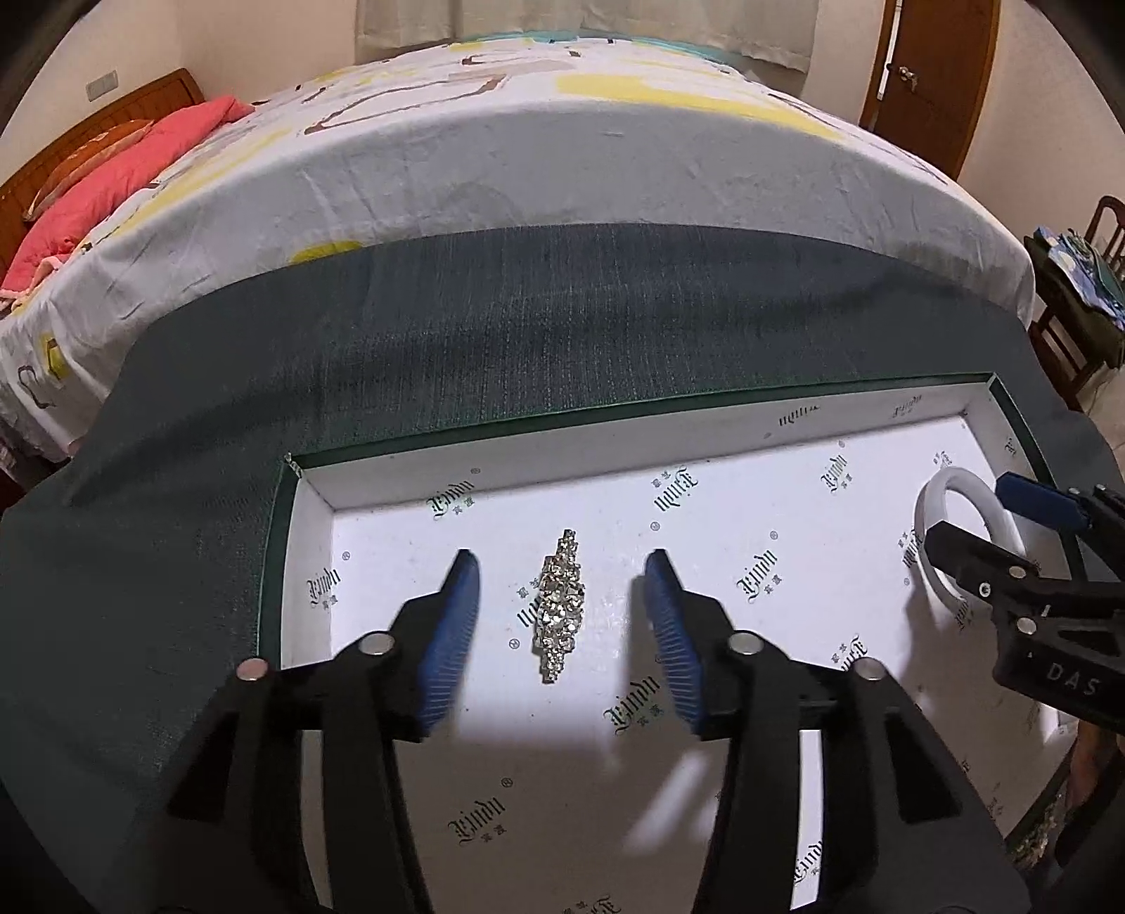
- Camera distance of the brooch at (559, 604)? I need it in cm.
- 12.6 centimeters
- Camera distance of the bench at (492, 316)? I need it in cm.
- 21.6 centimeters
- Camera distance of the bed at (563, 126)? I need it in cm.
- 24.0 centimeters
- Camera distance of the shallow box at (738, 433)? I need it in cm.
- 14.4 centimeters
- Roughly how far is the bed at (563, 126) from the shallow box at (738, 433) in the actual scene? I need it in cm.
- 24.9 centimeters
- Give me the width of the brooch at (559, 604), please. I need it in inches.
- 0.5 inches
